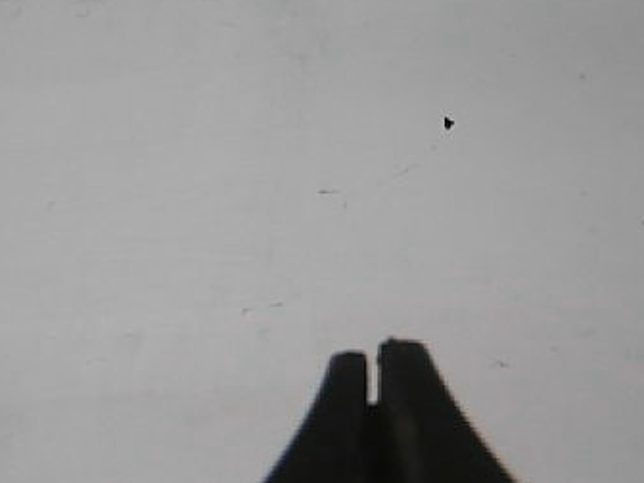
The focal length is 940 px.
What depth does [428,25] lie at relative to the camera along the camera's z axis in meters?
0.401

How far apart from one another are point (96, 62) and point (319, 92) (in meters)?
0.097

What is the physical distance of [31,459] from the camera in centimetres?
34.1

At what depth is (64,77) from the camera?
40.3 centimetres

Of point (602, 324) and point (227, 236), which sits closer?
point (602, 324)

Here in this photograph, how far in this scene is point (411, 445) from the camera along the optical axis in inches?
3.54

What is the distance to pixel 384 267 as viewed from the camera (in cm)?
35.9

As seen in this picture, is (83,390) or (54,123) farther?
(54,123)

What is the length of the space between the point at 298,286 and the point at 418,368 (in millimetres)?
252

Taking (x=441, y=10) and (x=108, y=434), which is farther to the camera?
(x=441, y=10)

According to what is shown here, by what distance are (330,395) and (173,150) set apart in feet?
0.970

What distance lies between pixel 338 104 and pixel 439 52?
5.0 centimetres

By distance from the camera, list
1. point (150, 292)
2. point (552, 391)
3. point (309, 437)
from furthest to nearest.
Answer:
point (150, 292) > point (552, 391) > point (309, 437)

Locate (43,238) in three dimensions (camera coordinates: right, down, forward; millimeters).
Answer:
(-108, -2, 374)

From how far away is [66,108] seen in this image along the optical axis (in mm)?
397

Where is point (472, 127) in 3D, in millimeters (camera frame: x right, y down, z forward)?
(61, -46, 379)

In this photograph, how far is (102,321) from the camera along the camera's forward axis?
1.178ft

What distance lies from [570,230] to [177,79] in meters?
0.174

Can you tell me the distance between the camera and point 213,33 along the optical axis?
40.7 cm

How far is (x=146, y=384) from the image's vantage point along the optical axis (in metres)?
0.348

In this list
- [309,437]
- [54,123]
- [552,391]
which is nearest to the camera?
[309,437]

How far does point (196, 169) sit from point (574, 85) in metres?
0.159

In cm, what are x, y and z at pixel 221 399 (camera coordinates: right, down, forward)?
(-3.5, 5.6, 34.4)
